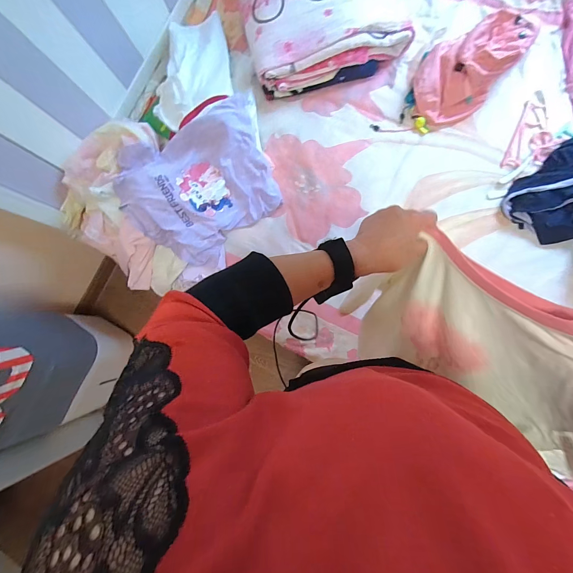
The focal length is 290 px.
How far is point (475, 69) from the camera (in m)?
0.806
